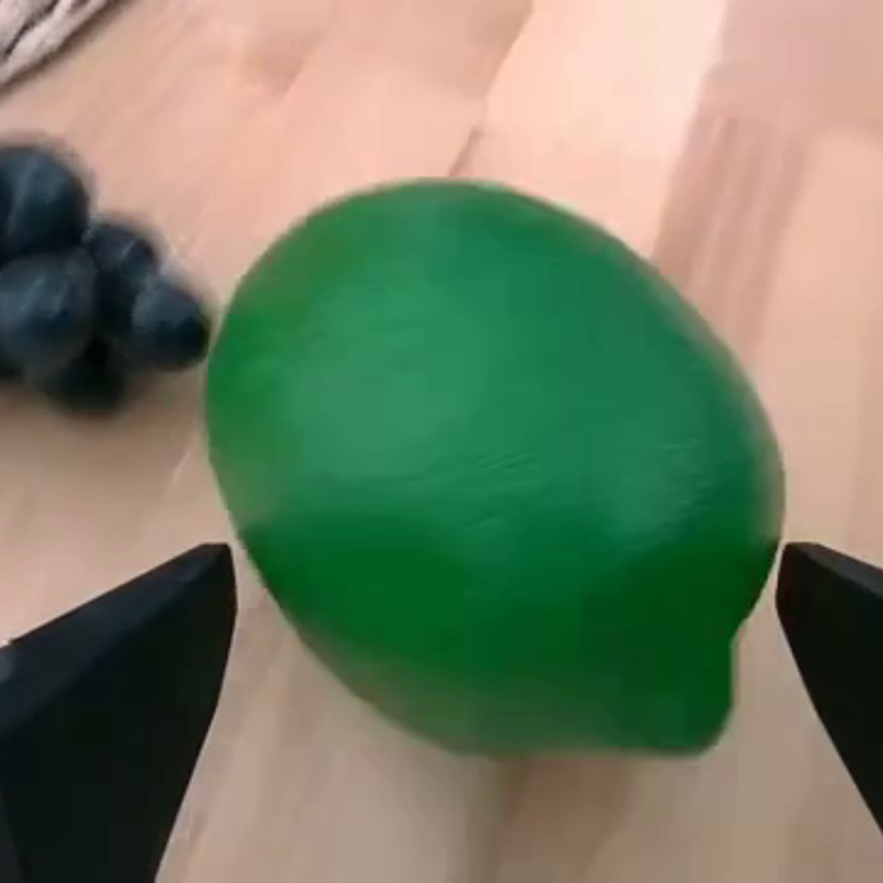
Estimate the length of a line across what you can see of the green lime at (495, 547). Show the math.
Physical size ≈ 6.9 cm
Opposite edges: (495, 185), (495, 751)
Size in the image = 751 - 185 = 566 px
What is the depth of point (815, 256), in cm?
16.2
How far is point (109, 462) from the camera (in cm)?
14.7
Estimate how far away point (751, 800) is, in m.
0.117
